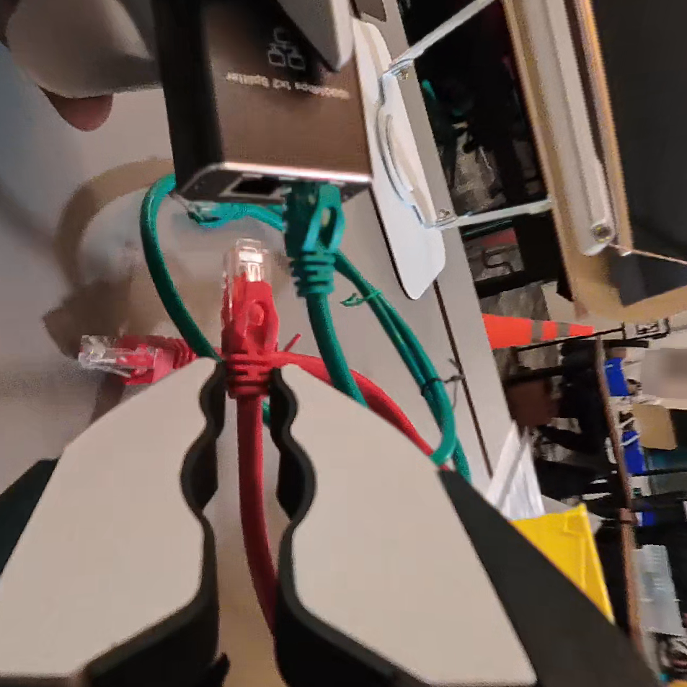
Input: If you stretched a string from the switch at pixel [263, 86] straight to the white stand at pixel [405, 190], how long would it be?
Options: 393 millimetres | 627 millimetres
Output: 393 millimetres
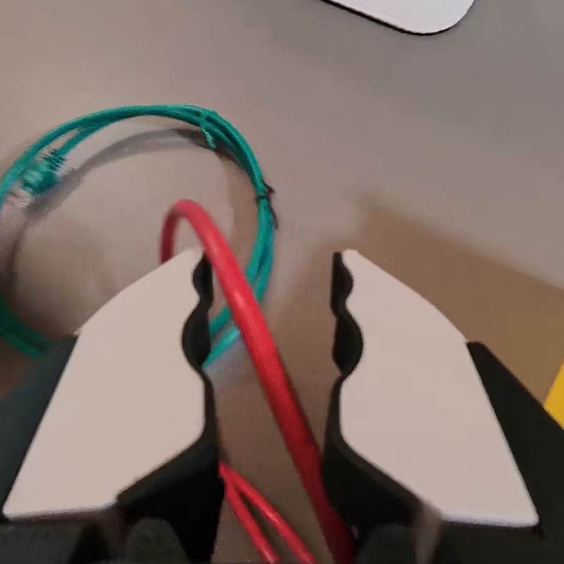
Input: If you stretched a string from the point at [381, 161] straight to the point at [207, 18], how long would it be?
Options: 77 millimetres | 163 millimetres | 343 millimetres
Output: 163 millimetres
